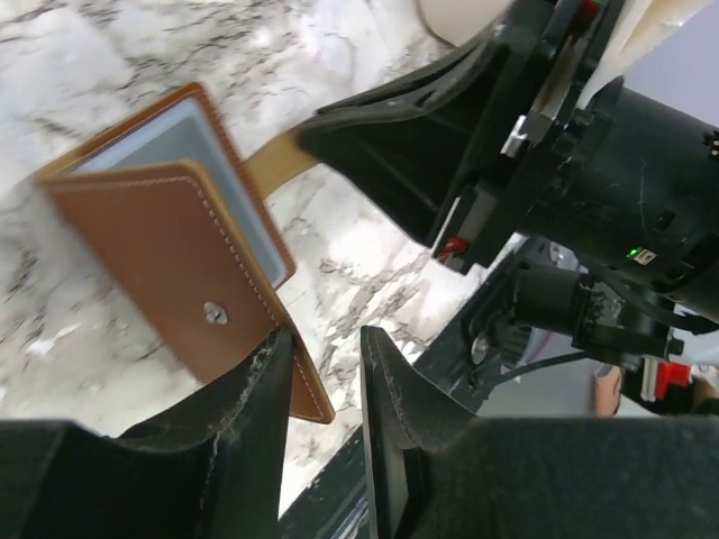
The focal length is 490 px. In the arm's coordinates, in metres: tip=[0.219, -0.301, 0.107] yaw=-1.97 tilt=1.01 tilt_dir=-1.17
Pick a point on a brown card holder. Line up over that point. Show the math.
Brown card holder: at (147, 212)
Spot straight below the gripper: (172, 286)
Error right in the picture ≈ -0.034 m
Error up in the picture ≈ 0.038 m
Picture right, in the arm's axes = (cos(yaw), sin(yaw)) = (cos(-1.97), sin(-1.97)) = (-0.389, -0.921)
Picture up, in the arm's axes = (-sin(yaw), cos(yaw)) = (0.921, -0.389)
Move = error right × picture right + error up × picture up = -0.034 × (-0.389, -0.921) + 0.038 × (0.921, -0.389) = (0.048, 0.017) m
Target = tip + move = (0.219, -0.301) + (0.048, 0.017) = (0.267, -0.284) m
Distance to move = √(0.048² + 0.017²) = 0.051 m
Lined up before the move (within 0.02 m)? 0.051 ≥ 0.02, so no
